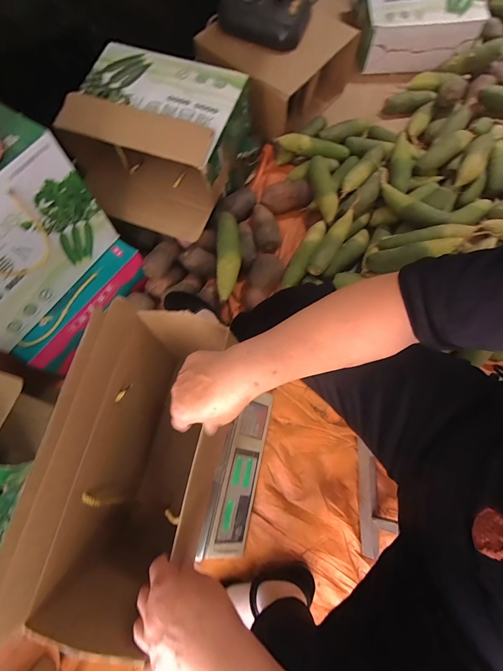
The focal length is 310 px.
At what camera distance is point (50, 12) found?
696 millimetres

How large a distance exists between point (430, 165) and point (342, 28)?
499 mm

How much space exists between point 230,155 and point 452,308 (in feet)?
2.191

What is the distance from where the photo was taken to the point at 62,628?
323 millimetres

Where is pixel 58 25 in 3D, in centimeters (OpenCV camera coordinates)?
(-45.3, -72.6, 71.9)

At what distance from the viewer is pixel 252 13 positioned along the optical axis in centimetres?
87.0

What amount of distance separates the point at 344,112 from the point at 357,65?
0.137 metres

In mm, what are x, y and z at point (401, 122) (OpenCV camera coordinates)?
(501, -711, 1022)

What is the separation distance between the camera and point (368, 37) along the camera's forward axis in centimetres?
100.2

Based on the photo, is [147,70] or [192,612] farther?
[147,70]

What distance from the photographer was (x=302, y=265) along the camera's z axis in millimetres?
798

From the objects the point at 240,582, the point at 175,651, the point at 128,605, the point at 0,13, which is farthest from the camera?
the point at 0,13

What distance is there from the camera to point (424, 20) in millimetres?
973

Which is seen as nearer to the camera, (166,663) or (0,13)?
(166,663)

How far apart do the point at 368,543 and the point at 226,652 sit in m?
0.523

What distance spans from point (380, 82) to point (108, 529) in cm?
151.0

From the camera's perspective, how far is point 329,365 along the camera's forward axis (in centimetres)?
29.2

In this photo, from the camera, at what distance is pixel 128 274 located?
2.422ft

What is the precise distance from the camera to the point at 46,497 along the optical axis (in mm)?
296

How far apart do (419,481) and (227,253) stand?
614 millimetres

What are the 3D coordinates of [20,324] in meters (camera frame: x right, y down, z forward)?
(-0.476, -0.023, 0.634)

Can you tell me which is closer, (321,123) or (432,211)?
(432,211)

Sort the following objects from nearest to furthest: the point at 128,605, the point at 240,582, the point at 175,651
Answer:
the point at 175,651, the point at 128,605, the point at 240,582
